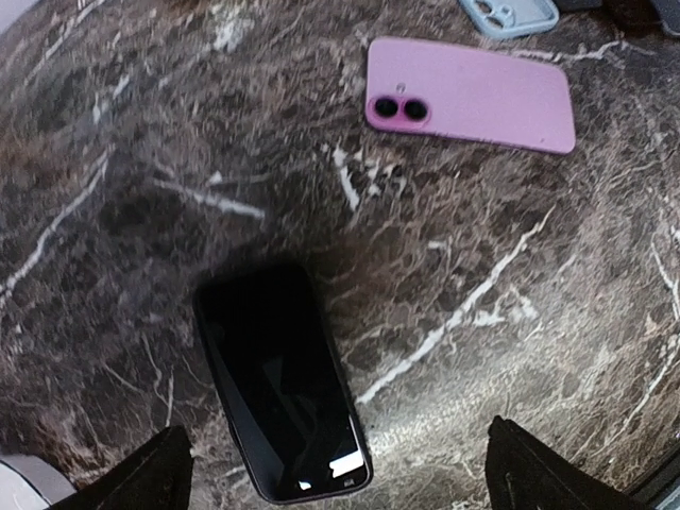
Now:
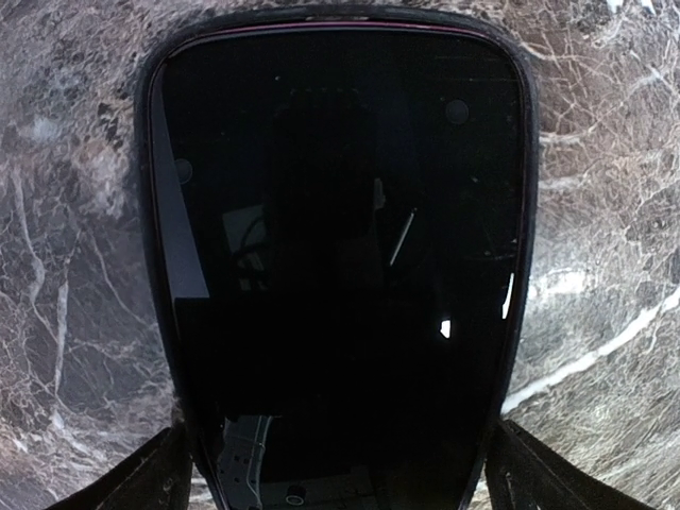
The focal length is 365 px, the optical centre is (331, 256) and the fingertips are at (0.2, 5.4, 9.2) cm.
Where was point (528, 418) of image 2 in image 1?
[386, 401]
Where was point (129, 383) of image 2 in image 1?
[202, 416]
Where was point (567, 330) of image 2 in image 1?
[381, 352]
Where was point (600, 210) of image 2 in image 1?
[372, 296]
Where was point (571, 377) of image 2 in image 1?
[399, 375]
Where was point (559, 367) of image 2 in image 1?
[387, 371]
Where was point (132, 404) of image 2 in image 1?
[205, 427]
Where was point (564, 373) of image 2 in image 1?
[393, 373]
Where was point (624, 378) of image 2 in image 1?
[444, 370]
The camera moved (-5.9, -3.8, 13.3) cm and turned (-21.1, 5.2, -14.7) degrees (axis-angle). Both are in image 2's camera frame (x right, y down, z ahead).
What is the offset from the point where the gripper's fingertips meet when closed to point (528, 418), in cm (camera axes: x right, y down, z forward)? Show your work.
In image 1: (386, 401)
Lens distortion: too large to triangulate
Estimated depth ~ 9.2 cm
Right of the camera ~ 6.0 cm
Down from the camera ~ 4.9 cm
Offset = (right, down, depth) - fingertips = (6.0, 4.9, 9.2) - (0.2, 5.4, 9.2) = (5.8, -0.5, 0.0) cm
If I closed now, would that point be between the fingertips? no
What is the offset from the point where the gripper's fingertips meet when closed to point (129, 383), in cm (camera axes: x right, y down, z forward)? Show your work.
In image 1: (202, 416)
Lens distortion: too large to triangulate
Estimated depth ~ 8.7 cm
Right of the camera ~ -5.7 cm
Down from the camera ~ 3.5 cm
Offset = (right, down, depth) - fingertips = (-5.7, 3.5, 8.7) - (0.2, 5.4, 9.2) = (-5.9, -1.9, -0.5) cm
If I closed now, would that point be between the fingertips? no
